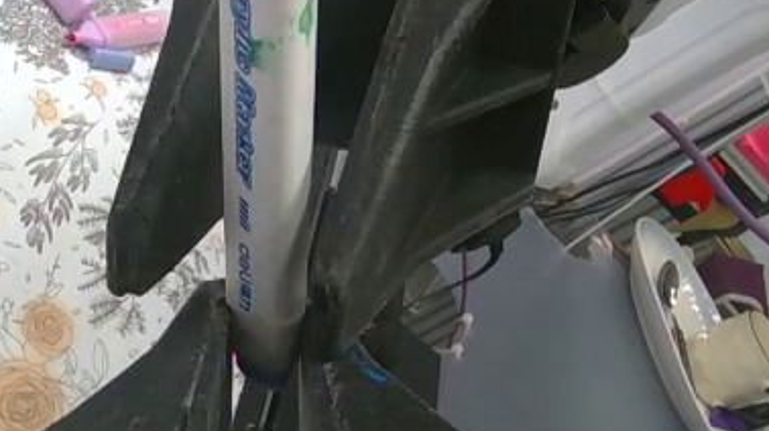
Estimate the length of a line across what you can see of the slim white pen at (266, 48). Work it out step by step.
True size ≈ 1.2 cm
Opposite edges: (220, 48), (314, 48)
Size in the image = 314 - 220 = 94 px
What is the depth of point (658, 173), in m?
0.807
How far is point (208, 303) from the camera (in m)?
0.129
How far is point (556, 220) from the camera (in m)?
0.857
